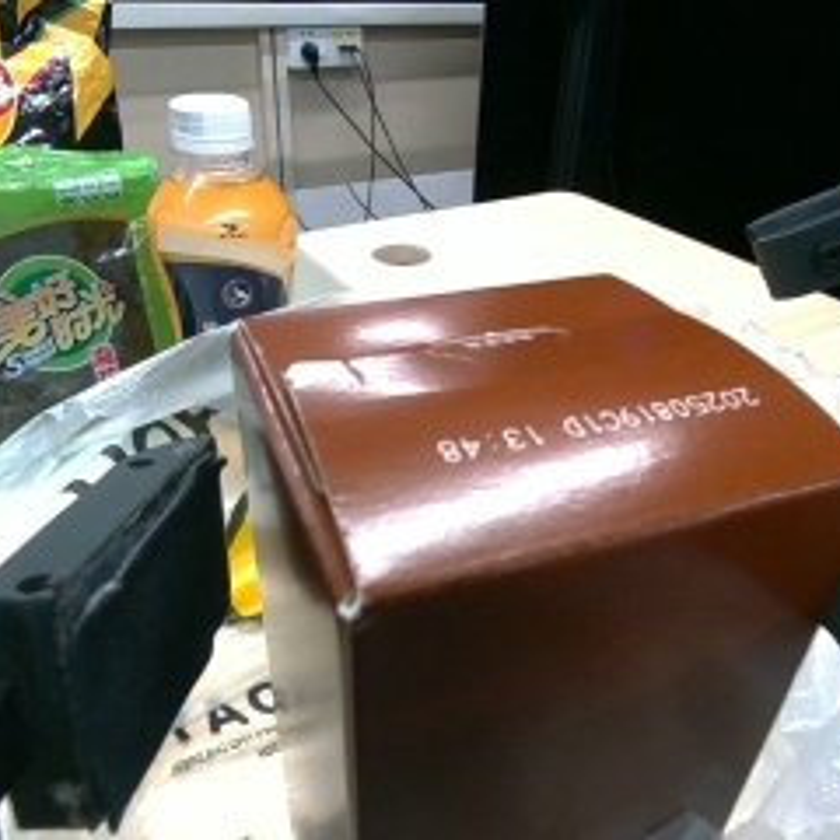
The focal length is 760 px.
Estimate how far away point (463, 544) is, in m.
0.060
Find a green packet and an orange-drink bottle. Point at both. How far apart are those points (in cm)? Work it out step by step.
Green packet: pixel (19, 236), depth ≈ 31.8 cm
Orange-drink bottle: pixel (225, 222), depth ≈ 29.0 cm
Offset in the image plane ≈ 9.6 cm
Depth offset = 31.8 - 29.0 = 2.8 cm
Distance = √(offset in the image plane² + depth offset²) = √(9.6² + 2.8²) = 10.0 cm
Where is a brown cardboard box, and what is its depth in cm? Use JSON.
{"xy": [565, 498], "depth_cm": 6.5}
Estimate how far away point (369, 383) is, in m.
0.065
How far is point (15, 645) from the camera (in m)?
0.063
